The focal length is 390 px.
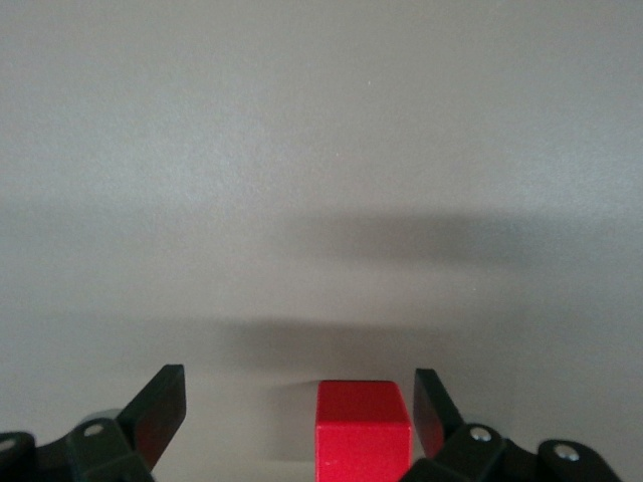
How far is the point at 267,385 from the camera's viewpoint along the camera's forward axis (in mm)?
248

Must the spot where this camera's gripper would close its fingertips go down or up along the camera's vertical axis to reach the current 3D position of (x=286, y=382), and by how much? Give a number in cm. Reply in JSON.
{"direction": "down", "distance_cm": 2.5}

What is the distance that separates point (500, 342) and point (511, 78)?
0.157m

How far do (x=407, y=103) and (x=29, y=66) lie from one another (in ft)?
0.740

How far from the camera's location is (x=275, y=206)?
9.25 inches

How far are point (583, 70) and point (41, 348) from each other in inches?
14.64

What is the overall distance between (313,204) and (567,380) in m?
0.191

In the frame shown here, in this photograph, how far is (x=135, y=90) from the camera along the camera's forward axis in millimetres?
230

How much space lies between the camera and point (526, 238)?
0.232 m

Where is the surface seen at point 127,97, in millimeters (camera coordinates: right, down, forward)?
(-118, -88, 231)

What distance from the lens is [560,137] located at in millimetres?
225

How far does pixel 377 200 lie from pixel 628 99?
15.4 centimetres

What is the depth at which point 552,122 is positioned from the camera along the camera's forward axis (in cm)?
22.4

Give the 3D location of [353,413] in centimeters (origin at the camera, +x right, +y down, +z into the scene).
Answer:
(1.5, 9.1, 20.9)

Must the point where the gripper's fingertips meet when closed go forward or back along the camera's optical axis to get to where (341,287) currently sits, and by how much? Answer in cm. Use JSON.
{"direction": "forward", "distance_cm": 7.5}

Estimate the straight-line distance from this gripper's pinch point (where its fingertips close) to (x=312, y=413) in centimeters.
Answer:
9.6

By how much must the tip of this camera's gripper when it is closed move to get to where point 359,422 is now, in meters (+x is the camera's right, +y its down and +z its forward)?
(0.028, 0.030, 0.037)

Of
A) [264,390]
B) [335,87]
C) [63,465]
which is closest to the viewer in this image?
[63,465]

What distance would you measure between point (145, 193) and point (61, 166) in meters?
0.054

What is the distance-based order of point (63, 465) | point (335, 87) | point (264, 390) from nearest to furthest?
point (63, 465) < point (335, 87) < point (264, 390)

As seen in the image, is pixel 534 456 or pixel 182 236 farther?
pixel 182 236

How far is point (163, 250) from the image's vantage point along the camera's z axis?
9.46 inches

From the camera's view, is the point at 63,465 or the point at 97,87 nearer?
the point at 63,465

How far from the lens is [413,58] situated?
0.223 m

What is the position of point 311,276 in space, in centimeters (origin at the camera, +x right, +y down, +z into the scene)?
(-0.8, 1.9, 23.9)

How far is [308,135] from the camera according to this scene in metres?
0.230

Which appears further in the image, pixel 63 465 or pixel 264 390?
pixel 264 390
